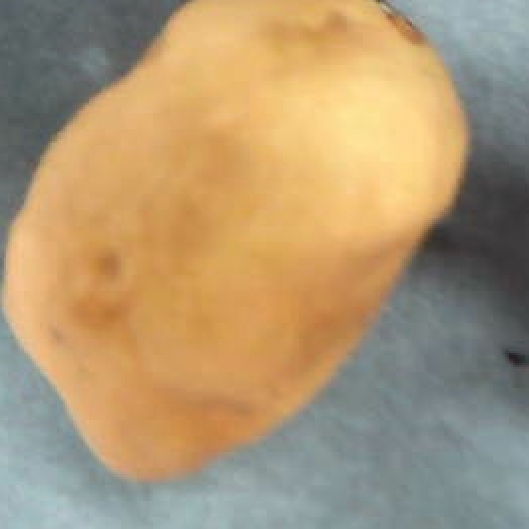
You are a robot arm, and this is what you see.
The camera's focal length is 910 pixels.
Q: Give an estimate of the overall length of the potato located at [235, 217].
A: 8.7 centimeters
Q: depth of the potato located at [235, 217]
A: 13.8 centimeters
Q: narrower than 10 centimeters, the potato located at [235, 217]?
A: yes
